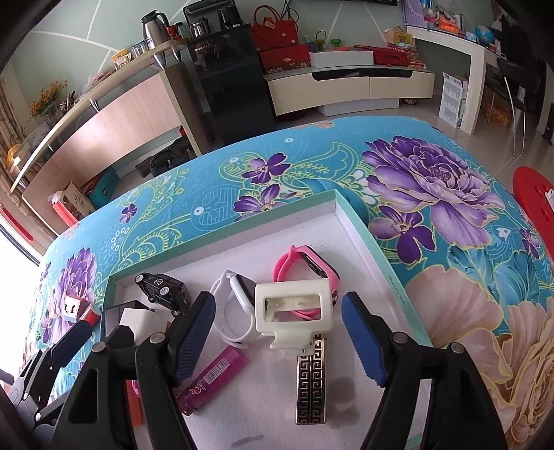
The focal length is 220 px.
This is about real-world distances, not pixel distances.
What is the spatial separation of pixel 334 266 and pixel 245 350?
0.355ft

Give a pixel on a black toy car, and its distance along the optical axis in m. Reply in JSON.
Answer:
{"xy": [163, 290], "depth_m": 0.172}

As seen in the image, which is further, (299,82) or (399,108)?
(399,108)

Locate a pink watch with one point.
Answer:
(306,274)

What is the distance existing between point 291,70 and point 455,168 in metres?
1.243

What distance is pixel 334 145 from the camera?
0.301 metres

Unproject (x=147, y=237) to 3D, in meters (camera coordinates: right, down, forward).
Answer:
(-0.185, 0.015, 0.270)

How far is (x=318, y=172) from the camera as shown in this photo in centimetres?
27.5

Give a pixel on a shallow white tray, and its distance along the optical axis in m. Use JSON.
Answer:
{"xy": [346, 248], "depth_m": 0.199}

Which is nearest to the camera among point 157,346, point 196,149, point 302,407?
point 157,346

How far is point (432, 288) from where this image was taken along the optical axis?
0.494ft

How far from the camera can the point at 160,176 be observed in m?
0.362

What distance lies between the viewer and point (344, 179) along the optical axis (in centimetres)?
25.7

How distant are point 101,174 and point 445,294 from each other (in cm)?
194.0

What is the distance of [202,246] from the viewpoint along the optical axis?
8.57 inches

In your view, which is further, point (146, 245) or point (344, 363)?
point (146, 245)

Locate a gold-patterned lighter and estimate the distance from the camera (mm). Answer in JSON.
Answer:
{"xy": [311, 380], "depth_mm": 119}

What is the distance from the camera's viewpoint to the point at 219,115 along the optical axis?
3.539 ft

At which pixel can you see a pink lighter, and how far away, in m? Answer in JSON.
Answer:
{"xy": [211, 380], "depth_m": 0.133}

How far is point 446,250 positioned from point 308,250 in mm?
145

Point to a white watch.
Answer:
[239, 309]

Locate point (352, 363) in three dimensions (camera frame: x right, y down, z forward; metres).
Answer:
(0.058, 0.105, 0.133)

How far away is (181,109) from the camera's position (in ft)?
2.528
